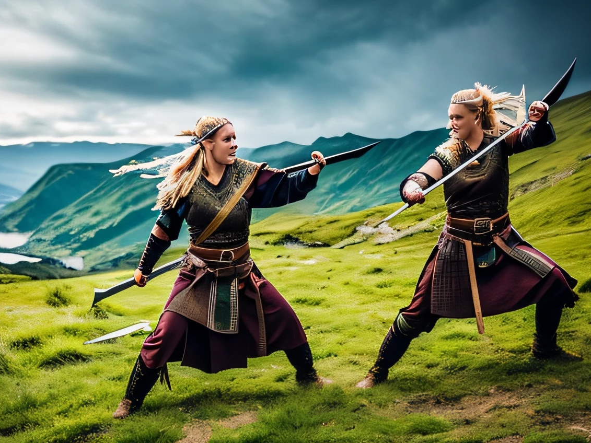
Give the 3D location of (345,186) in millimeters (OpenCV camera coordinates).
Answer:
(1792, -1278, 18074)

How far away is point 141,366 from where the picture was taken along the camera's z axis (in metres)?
4.07

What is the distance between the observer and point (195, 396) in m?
4.54

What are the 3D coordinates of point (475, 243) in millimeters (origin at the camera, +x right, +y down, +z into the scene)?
(1531, 190, 4367)

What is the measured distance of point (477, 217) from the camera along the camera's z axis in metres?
4.33

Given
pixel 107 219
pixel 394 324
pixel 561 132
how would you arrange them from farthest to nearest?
pixel 107 219 > pixel 561 132 > pixel 394 324

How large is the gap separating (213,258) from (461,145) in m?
2.35

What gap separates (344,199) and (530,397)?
44.7ft

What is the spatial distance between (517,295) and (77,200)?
1743 centimetres

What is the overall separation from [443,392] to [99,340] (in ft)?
12.7

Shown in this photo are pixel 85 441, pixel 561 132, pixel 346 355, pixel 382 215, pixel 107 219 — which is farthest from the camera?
pixel 107 219

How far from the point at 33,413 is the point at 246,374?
203cm

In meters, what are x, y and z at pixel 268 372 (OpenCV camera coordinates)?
(-0.28, 1.57, 5.11)

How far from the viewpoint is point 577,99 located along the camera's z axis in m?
11.5

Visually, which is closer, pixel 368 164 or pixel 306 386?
pixel 306 386

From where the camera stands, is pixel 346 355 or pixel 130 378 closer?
pixel 130 378

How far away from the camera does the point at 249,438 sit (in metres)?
3.79

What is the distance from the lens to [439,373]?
4.73 m

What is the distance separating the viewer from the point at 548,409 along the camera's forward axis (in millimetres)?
3771

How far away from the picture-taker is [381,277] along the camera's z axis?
8710mm

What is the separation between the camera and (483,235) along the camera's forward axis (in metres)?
4.34

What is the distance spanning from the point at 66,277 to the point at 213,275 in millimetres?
11691

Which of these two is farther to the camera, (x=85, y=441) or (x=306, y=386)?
(x=306, y=386)
